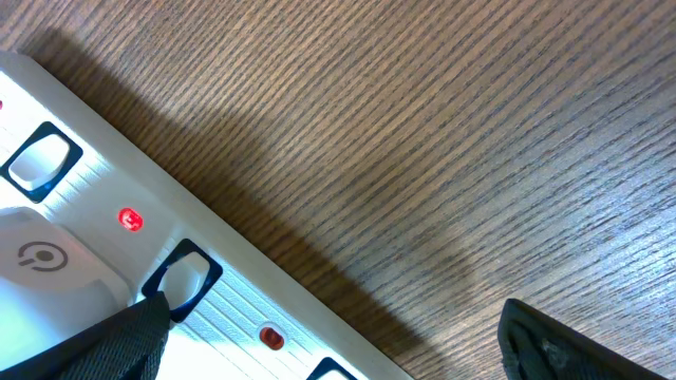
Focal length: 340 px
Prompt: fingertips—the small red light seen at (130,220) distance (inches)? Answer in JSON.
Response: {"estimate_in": 2.6}

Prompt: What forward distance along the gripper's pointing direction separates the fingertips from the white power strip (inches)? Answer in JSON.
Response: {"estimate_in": 0.8}

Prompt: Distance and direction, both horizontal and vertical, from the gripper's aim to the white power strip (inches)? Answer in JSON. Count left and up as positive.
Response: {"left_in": 2.6, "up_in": 1.2}

